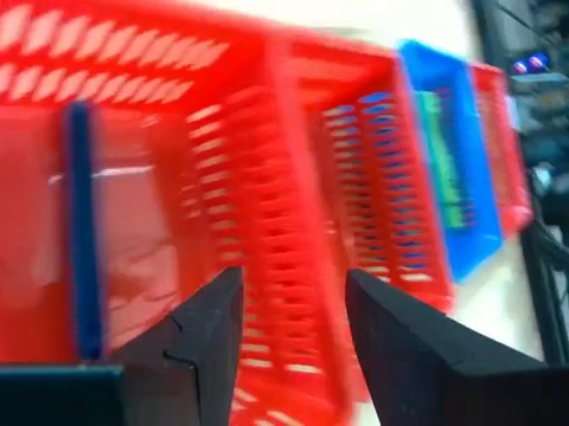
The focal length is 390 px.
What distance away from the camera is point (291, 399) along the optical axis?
0.15m

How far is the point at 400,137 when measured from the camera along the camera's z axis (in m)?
0.23

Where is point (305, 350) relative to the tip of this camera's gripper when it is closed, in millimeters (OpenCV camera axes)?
(5, 36, 46)

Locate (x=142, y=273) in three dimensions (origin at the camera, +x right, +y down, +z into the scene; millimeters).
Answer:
(-57, 25, 151)

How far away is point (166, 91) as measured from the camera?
0.498 feet

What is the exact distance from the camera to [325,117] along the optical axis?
254 millimetres

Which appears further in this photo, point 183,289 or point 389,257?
point 389,257

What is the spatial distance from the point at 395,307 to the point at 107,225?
111 millimetres

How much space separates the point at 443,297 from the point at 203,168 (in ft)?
0.53

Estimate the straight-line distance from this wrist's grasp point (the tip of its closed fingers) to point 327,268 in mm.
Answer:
40

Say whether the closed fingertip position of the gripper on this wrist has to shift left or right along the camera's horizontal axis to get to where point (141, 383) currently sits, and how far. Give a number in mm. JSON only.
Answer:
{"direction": "left", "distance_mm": 18}

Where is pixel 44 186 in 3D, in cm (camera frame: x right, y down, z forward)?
(-8.4, -0.9, 12.8)

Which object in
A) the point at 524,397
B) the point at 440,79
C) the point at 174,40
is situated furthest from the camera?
the point at 440,79

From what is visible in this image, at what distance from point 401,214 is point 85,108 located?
182 millimetres

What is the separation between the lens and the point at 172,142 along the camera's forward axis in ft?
0.55

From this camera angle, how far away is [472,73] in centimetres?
34.8

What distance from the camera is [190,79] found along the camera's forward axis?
150mm

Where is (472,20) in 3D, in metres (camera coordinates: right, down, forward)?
(0.261, -0.268, 0.549)

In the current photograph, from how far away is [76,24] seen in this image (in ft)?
0.33

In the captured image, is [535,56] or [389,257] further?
[535,56]

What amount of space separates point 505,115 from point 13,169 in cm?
43.6

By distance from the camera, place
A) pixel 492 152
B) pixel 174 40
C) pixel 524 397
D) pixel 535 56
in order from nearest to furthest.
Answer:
1. pixel 524 397
2. pixel 174 40
3. pixel 492 152
4. pixel 535 56

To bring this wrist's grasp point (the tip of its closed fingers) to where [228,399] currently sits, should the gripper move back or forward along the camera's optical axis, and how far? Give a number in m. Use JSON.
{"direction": "back", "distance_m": 0.026}

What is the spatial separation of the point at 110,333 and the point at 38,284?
0.103 ft

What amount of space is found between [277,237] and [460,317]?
308 mm

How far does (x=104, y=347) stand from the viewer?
5.11 inches

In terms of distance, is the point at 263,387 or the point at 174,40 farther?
the point at 263,387
